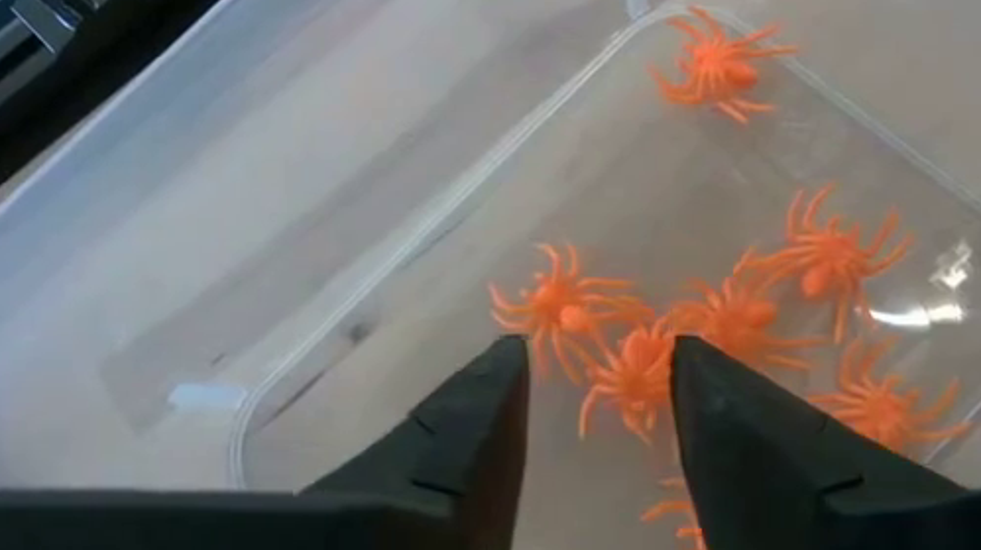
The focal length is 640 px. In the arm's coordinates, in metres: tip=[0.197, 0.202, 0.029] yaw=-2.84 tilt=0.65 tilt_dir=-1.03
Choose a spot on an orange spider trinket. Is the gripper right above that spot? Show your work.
Orange spider trinket: at (634, 374)
Where the gripper would land: (625, 389)
Offset right in the picture ~ 0.002 m
Offset up in the picture ~ 0.004 m
Picture right, in the arm's axes = (cos(yaw), sin(yaw)) = (cos(-2.84), sin(-2.84)) = (-0.955, -0.297)
Picture up, in the arm's axes = (-sin(yaw), cos(yaw)) = (0.297, -0.955)
Move = offset right * picture right + offset up * picture up = 0.002 * (-0.955, -0.297) + 0.004 * (0.297, -0.955) = (-0.001, -0.004) m
New position = tip + move = (0.197, 0.202) + (-0.001, -0.004) = (0.196, 0.198) m
Length of the move = sqrt((-0.001)**2 + (-0.004)**2) = 0.004 m
Lined up (within 0.02 m)? 0.004 < 0.02, so yes
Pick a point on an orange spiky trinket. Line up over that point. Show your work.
Orange spiky trinket: at (565, 311)
Where the gripper would land: (625, 389)
Offset right in the picture ~ -0.014 m
Offset up in the picture ~ 0.019 m
Picture right, in the arm's axes = (cos(yaw), sin(yaw)) = (cos(-2.84), sin(-2.84)) = (-0.955, -0.297)
Picture up, in the arm's axes = (-sin(yaw), cos(yaw)) = (0.297, -0.955)
Move = offset right * picture right + offset up * picture up = -0.014 * (-0.955, -0.297) + 0.019 * (0.297, -0.955) = (0.019, -0.014) m
New position = tip + move = (0.197, 0.202) + (0.019, -0.014) = (0.216, 0.188) m
Length of the move = sqrt(0.019**2 + (-0.014)**2) = 0.024 m
Lined up before moving (within 0.02 m)? 0.024 >= 0.02, so no
